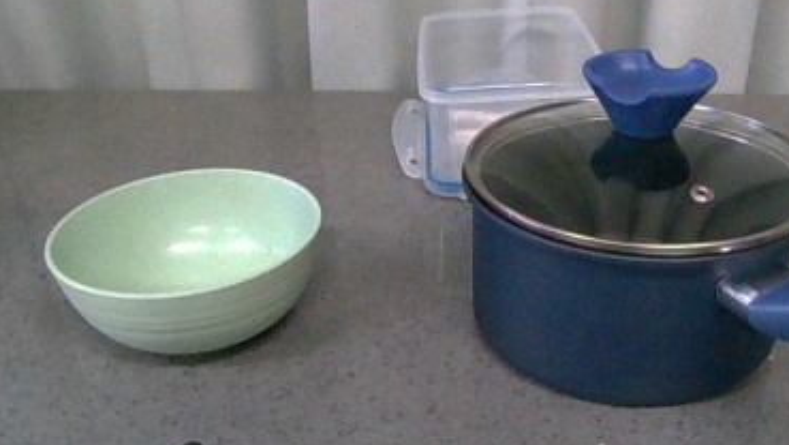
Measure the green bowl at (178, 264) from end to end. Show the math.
Real size ≈ 12.6 cm
Edges: (48, 262), (313, 262)
Size in pixels = 313 - 48 = 265 px
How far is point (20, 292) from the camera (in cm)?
48.2
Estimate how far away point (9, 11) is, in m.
0.734
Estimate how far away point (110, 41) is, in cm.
76.8
